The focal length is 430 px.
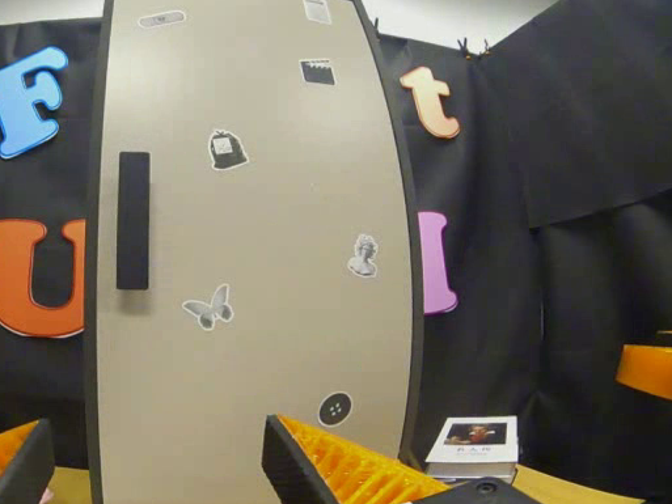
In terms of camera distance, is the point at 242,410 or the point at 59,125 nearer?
the point at 242,410

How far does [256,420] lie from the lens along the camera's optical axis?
0.408 metres

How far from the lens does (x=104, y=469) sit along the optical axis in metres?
0.331

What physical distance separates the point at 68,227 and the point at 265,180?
0.552 metres

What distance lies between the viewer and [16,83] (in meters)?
0.733

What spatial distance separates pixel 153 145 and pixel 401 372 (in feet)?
1.335

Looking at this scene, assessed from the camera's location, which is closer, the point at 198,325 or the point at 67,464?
the point at 198,325

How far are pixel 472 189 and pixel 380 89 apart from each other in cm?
72.3

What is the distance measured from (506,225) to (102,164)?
3.552 feet

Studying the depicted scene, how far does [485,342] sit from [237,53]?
102.2 cm

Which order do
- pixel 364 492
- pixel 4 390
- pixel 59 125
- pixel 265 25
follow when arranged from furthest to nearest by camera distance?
pixel 59 125, pixel 4 390, pixel 265 25, pixel 364 492

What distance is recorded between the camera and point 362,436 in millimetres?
458

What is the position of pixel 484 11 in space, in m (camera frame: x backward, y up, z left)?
(-1.506, 1.131, -0.789)

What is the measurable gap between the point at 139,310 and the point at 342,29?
504 millimetres

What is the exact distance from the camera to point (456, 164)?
1161 millimetres

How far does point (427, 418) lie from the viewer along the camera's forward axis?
3.414 feet

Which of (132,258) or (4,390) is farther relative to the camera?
(4,390)

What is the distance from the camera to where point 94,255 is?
1.173ft

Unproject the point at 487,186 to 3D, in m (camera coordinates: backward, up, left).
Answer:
(-1.178, 0.203, -0.464)

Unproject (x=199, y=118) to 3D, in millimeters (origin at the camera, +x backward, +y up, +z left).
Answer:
(-425, 169, 142)

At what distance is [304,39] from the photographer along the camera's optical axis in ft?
1.648

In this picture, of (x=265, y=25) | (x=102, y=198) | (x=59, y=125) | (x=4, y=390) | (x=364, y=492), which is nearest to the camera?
(x=364, y=492)

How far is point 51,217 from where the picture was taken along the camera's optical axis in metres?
0.726
